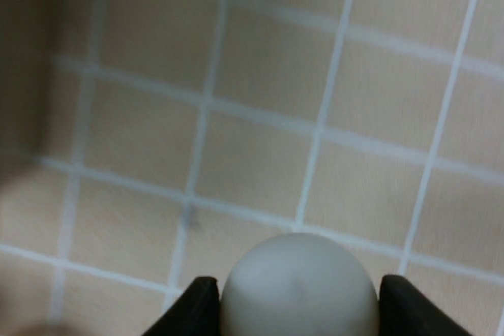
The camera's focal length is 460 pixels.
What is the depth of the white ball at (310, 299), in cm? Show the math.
True size ≈ 3.7 cm
Edge pixels: (221, 299), (377, 299)
Size in pixels = 377 − 221 = 156 px
Distance from the camera = focal length × true size ÷ size in pixels = 460 × 3.7 ÷ 156 = 10.9 cm
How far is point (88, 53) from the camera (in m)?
0.196
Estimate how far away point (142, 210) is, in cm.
20.5
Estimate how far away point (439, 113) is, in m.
0.196
